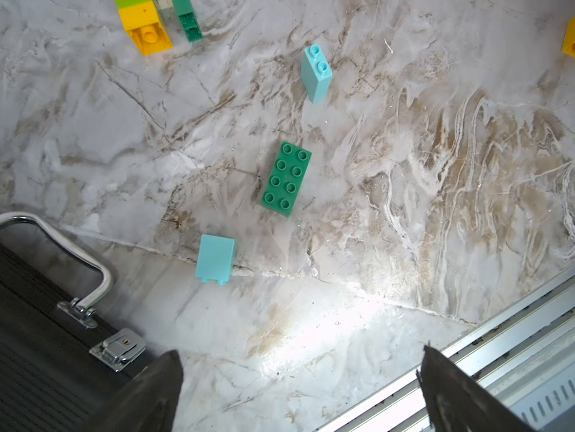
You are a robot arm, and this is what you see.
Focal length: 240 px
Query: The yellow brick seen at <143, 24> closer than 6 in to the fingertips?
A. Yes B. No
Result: B
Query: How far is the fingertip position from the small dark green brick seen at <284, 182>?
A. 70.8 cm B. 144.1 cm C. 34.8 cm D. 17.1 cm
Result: D
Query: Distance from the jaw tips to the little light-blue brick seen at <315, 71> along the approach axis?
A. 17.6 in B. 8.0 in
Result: B
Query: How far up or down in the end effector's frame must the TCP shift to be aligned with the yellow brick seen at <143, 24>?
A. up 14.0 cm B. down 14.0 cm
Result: A
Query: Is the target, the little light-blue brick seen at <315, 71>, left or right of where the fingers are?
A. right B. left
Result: A
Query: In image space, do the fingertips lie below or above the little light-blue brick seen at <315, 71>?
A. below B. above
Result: A
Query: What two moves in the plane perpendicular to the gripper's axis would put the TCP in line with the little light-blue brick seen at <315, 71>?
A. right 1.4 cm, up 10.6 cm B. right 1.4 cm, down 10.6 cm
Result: A
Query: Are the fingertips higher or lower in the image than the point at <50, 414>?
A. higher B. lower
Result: A
